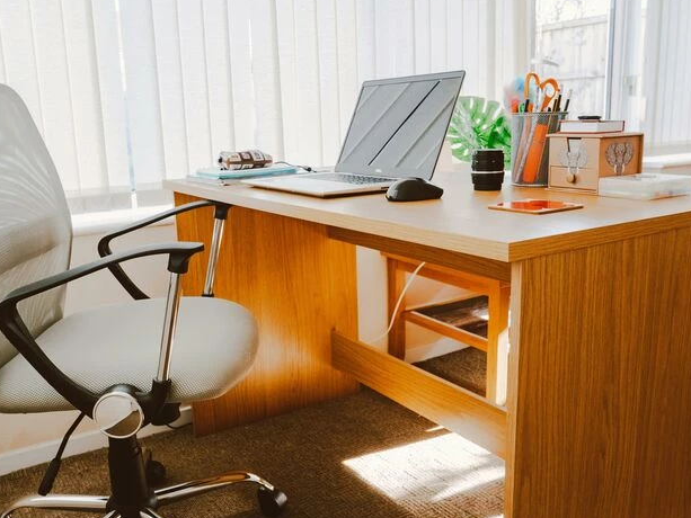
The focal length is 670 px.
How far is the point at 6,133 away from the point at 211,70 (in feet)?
2.83

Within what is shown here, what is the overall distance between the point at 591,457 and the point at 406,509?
0.71m

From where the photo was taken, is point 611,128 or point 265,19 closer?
point 611,128

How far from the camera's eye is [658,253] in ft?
3.53

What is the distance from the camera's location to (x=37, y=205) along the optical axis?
135 cm

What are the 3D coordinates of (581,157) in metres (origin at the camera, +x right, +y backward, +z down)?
(0.48, -1.39, -0.21)

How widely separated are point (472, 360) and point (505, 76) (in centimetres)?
115

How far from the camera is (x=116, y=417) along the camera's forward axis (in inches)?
43.5

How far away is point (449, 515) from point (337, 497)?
29 cm

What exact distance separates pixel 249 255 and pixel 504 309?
812mm

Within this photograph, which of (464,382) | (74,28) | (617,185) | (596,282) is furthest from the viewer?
(464,382)

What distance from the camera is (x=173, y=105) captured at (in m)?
2.02

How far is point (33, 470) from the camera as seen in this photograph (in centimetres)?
190

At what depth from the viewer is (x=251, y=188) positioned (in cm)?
163

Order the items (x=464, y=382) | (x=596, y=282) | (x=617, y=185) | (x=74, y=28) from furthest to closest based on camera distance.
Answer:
(x=464, y=382)
(x=74, y=28)
(x=617, y=185)
(x=596, y=282)

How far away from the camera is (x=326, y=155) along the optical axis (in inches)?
92.4

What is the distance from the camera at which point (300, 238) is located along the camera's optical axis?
2169 mm

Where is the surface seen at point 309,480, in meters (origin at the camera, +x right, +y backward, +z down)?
(-0.10, -1.80, 0.60)

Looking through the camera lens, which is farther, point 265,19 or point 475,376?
point 475,376

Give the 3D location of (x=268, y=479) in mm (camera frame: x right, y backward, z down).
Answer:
(-208, -1812, 597)

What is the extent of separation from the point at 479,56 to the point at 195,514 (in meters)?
1.96

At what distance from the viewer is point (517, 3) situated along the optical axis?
8.88 ft

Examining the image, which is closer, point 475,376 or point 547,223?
point 547,223
